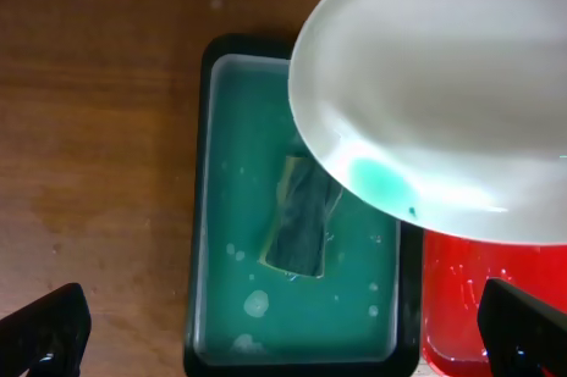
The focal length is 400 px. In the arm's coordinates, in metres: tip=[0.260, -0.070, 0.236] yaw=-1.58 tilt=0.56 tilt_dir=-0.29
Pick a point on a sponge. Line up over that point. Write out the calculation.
Sponge: pixel (304, 217)
Where the gripper would land: (237, 226)
Error right in the image ≈ 0.055 m
Error up in the image ≈ 0.009 m
Image right, in the arm's axes = (cos(yaw), sin(yaw)) = (cos(-1.58), sin(-1.58)) = (-0.009, -1.000)
Image up, in the arm's axes = (-sin(yaw), cos(yaw)) = (1.000, -0.009)
Move = error right · image right + error up · image up = 0.055 · (-0.009, -1.000) + 0.009 · (1.000, -0.009) = (0.009, -0.055) m
New position = tip + move = (0.260, -0.070) + (0.009, -0.055) = (0.269, -0.125) m
Distance to move = √(0.009² + (-0.055)²) = 0.056 m
Lined up already (within 0.02 m)? 0.056 ≥ 0.02, so no
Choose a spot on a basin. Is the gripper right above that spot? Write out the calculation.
Basin: pixel (242, 308)
Where the gripper would land: (237, 226)
Error right in the image ≈ 0.005 m
Error up in the image ≈ -0.066 m
Image right, in the arm's axes = (cos(yaw), sin(yaw)) = (cos(-1.58), sin(-1.58)) = (-0.009, -1.000)
Image up, in the arm's axes = (-sin(yaw), cos(yaw)) = (1.000, -0.009)
Move = error right · image right + error up · image up = 0.005 · (-0.009, -1.000) + (-0.066) · (1.000, -0.009) = (-0.066, -0.004) m
New position = tip + move = (0.260, -0.070) + (-0.066, -0.004) = (0.194, -0.074) m
Distance to move = √((-0.066)² + (-0.004)²) = 0.066 m
Lined up (within 0.02 m)? 0.066 ≥ 0.02, so no
